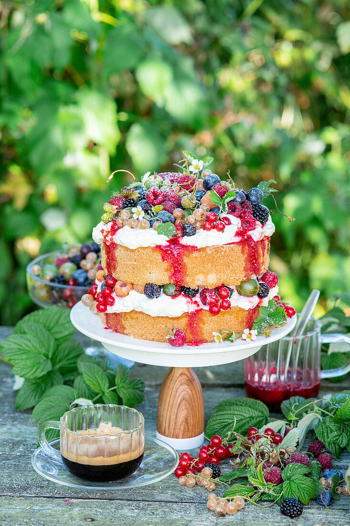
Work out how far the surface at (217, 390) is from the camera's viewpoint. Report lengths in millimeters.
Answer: 1111
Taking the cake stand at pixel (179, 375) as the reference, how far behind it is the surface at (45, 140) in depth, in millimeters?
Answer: 512
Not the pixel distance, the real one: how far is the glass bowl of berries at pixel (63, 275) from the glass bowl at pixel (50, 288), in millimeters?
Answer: 24
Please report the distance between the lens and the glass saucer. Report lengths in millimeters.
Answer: 885
